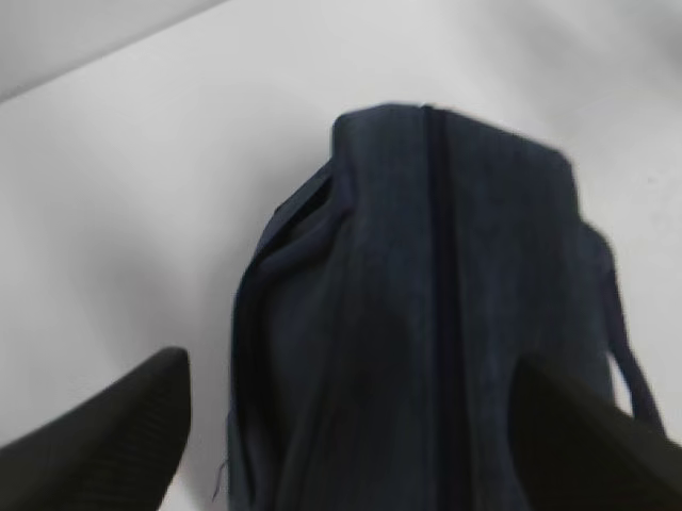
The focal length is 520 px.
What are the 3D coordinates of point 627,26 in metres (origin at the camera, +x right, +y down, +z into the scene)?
(0.255, -0.190, 0.472)

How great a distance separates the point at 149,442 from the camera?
0.253 ft

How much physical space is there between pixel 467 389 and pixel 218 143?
27.5cm

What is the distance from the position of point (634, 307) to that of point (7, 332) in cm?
43.6

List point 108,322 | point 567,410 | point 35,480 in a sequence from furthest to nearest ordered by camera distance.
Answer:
1. point 108,322
2. point 567,410
3. point 35,480

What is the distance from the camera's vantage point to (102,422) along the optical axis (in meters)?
0.083

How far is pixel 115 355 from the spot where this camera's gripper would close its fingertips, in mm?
276

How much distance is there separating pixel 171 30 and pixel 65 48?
0.081 m

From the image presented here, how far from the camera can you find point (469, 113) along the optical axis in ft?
1.411

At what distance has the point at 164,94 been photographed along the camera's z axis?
413 mm

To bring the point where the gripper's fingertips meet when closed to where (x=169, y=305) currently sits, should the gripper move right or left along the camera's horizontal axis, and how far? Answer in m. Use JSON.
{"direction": "left", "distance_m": 0.120}

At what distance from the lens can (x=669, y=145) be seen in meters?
0.433

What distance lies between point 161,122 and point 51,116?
8.2 centimetres

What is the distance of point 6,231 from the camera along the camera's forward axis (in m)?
0.368

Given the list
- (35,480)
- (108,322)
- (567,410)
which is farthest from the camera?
(108,322)

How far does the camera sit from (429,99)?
0.432 m

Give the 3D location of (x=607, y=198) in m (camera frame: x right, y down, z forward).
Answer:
(0.210, -0.031, 0.416)

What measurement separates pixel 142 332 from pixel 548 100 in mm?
366

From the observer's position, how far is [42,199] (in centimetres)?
37.8

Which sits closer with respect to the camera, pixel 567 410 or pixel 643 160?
pixel 567 410

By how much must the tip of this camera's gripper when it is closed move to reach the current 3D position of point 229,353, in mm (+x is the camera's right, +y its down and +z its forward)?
(-76, 41, 226)

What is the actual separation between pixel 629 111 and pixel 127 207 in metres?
0.409

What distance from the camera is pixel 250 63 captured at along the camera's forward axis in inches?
16.89

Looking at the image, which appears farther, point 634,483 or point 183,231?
point 183,231

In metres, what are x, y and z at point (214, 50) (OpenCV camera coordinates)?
(-0.104, -0.154, 0.431)

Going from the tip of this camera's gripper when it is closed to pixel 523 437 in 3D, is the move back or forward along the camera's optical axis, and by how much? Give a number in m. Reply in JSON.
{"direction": "back", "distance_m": 0.028}

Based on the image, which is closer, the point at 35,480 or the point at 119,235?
the point at 35,480
